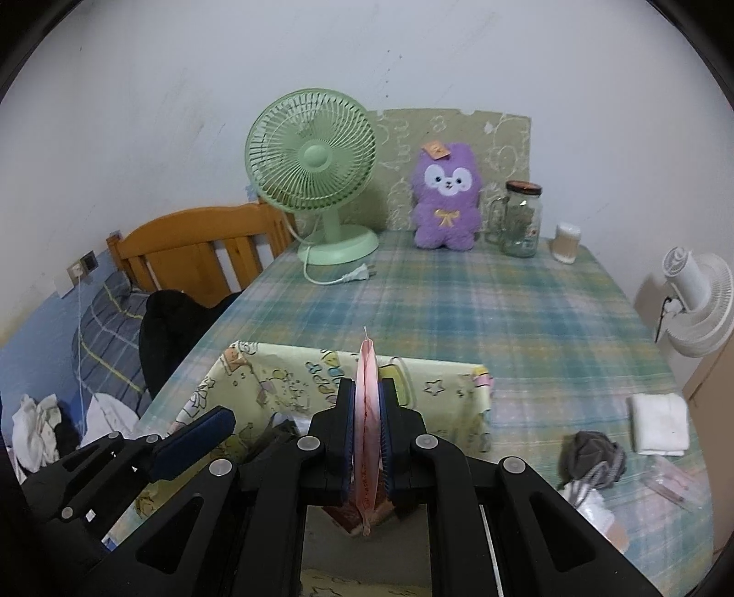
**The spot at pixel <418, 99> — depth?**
44.9 cm.

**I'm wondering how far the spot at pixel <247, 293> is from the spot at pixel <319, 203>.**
20.7 cm.

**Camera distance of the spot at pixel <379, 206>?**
62.1 cm.

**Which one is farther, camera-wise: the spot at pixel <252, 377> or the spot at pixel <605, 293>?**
The spot at pixel <605, 293>.

